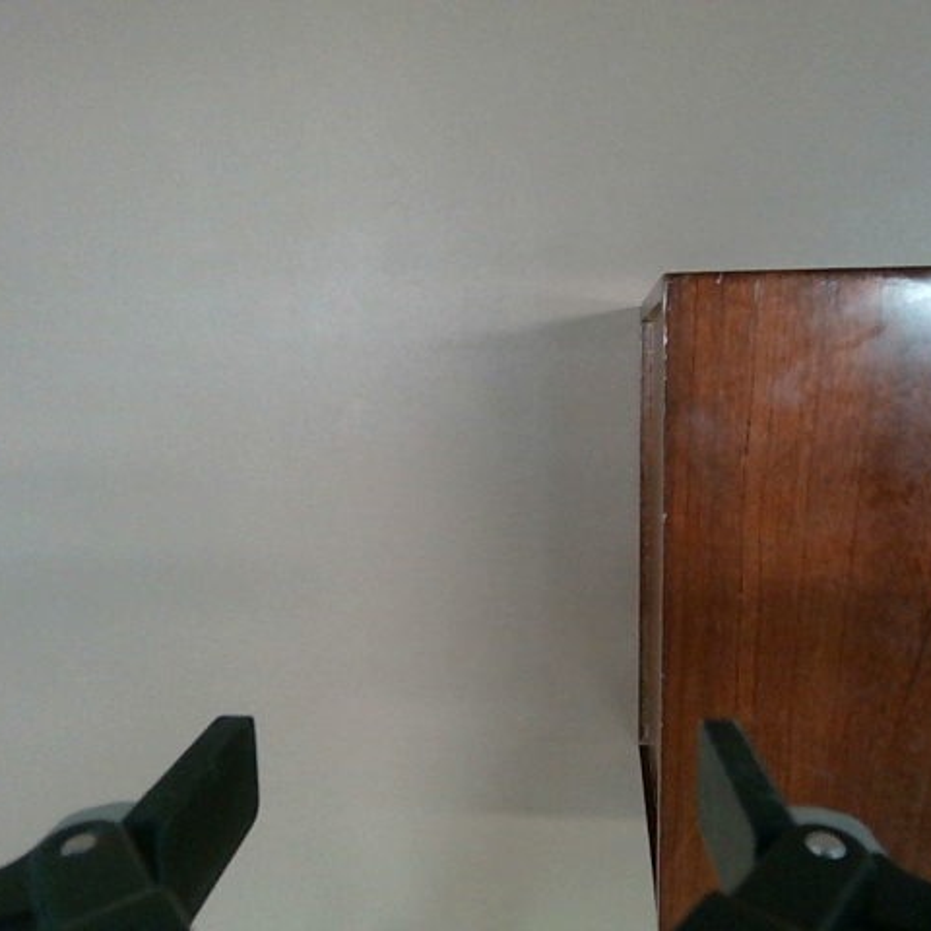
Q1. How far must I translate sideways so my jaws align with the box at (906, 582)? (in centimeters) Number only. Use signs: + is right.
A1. 19.0

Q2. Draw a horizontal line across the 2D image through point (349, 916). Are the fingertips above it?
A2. yes

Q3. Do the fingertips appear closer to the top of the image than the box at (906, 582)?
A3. no

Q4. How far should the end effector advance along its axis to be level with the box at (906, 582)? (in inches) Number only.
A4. 7.4

